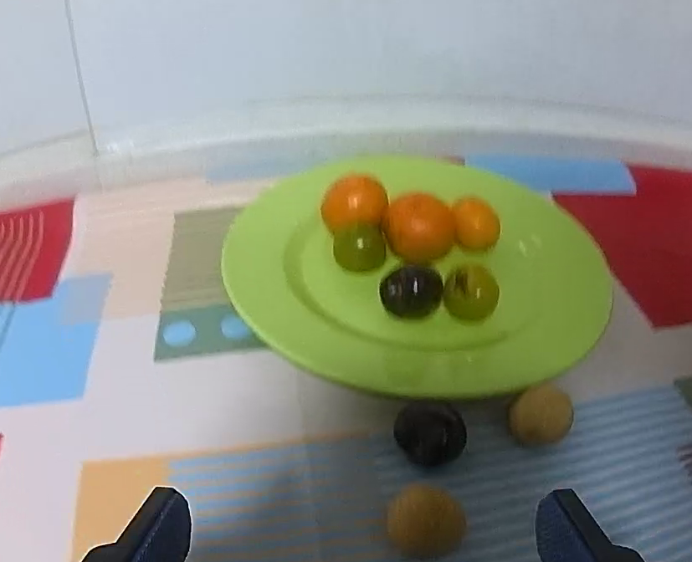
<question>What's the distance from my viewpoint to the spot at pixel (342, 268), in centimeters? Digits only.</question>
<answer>29</answer>
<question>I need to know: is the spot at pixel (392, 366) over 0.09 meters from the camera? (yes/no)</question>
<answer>Yes</answer>
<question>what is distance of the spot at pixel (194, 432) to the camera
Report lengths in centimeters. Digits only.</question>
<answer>21</answer>
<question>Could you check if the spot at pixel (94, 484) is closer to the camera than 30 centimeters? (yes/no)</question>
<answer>Yes</answer>
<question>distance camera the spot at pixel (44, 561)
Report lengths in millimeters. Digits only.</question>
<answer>156</answer>
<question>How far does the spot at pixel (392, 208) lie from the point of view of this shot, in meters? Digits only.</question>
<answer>0.29</answer>
